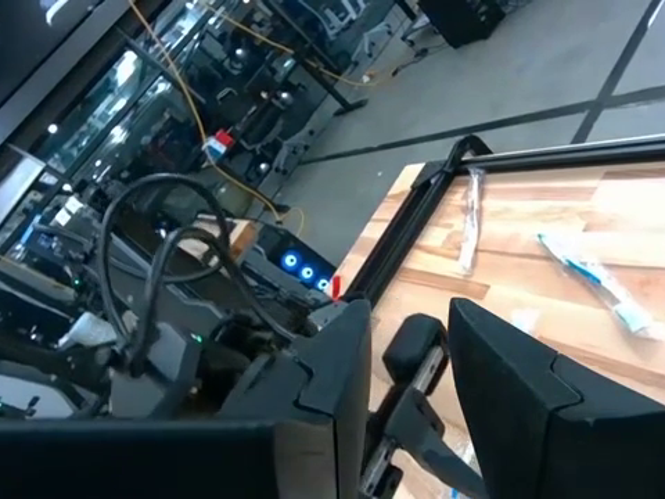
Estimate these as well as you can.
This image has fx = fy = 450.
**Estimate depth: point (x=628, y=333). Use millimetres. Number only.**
377

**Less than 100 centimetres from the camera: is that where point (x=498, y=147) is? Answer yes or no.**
No

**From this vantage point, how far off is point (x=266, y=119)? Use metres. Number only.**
4.708

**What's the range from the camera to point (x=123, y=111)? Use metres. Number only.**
4.188

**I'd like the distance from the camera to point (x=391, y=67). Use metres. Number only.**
4.655

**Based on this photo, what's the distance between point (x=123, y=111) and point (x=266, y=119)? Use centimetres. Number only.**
129.8

